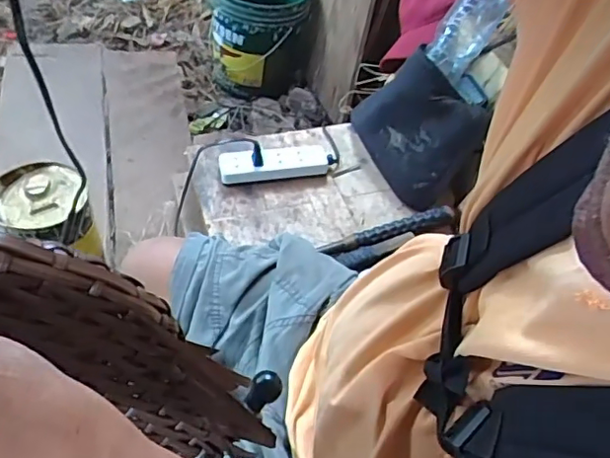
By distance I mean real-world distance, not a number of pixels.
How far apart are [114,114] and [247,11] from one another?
471 mm

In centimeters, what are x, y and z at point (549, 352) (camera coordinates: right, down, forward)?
(10.7, 5.4, 24.5)

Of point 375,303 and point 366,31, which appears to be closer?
point 375,303

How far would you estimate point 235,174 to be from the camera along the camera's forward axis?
0.861m

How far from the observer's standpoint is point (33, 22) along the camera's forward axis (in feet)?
6.568

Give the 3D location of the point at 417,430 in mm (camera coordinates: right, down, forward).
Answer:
(72, 130, 359)

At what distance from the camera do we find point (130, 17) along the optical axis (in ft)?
6.737

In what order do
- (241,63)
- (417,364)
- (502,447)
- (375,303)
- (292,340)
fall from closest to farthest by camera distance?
(502,447) → (417,364) → (375,303) → (292,340) → (241,63)

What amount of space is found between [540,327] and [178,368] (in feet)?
0.687

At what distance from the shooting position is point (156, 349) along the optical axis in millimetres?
323

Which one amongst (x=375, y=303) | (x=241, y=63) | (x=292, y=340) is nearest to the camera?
(x=375, y=303)

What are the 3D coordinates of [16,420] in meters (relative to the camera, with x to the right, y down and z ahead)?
(-0.099, 0.066, 0.190)

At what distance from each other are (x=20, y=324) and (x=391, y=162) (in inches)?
27.62

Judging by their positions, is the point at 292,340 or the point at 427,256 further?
the point at 292,340

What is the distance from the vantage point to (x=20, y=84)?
1498 millimetres

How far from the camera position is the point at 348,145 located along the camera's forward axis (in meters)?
0.962

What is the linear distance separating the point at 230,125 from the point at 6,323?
150.1 centimetres

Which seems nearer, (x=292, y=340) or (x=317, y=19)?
(x=292, y=340)

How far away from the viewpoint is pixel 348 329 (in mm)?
434

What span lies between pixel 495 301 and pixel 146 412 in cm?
21.7

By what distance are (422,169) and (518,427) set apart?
0.607 m

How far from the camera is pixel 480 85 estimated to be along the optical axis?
0.889 metres

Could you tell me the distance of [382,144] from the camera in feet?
2.912
